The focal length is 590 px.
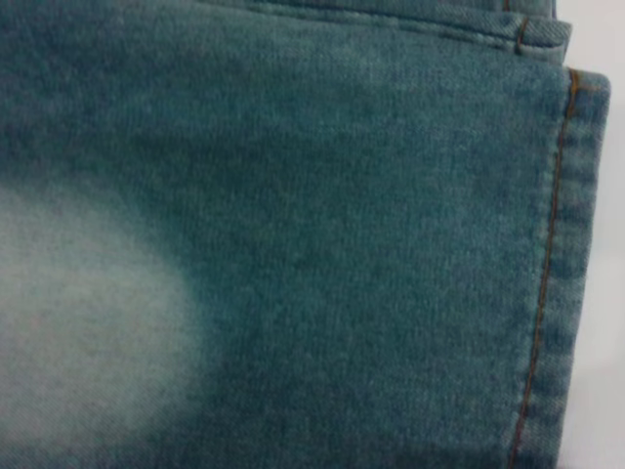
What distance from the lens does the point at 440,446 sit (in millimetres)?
196

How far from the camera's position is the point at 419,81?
0.693 feet

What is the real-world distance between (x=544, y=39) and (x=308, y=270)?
4.44 inches

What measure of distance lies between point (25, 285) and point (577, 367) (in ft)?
0.641

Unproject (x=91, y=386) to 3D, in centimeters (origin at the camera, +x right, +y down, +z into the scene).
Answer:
(-7.9, 5.2, 20.7)

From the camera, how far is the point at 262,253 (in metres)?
0.214

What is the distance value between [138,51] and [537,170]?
14.9cm

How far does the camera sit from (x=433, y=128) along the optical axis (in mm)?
216

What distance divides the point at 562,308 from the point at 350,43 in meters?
0.117

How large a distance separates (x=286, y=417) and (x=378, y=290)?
0.053m

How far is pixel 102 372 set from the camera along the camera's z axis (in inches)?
8.18

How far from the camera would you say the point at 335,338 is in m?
0.205

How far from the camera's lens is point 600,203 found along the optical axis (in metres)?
0.212

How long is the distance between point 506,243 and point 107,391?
148mm

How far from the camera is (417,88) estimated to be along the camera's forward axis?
8.36 inches

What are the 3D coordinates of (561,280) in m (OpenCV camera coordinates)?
(0.083, 0.015, 0.203)

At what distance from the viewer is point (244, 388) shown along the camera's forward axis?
0.203m

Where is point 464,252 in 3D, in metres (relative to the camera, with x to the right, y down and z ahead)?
(0.051, 0.006, 0.208)
